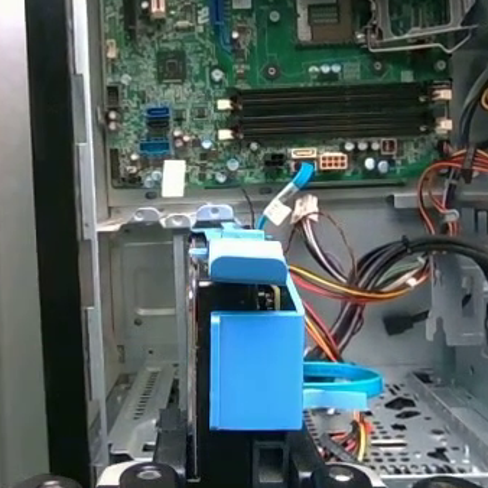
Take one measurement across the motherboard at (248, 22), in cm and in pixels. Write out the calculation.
Actual span: about 24.8 cm
Endpoints: (103, 25), (463, 19)
Apparent span = sqrt((463 - 103)^2 + (25 - 19)^2) = 360 px
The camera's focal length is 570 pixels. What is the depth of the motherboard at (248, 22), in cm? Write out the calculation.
Distance from the camera = focal length * actual span / apparent span = 570 * 24.8 / 360 = 39.3 cm
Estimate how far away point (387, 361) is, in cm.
42.8
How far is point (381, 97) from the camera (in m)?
0.399
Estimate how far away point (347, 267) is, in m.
0.424
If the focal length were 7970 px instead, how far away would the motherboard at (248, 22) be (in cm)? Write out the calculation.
Distance from the camera = focal length * actual span / apparent span = 7970 * 24.8 / 360 = 549.0 cm
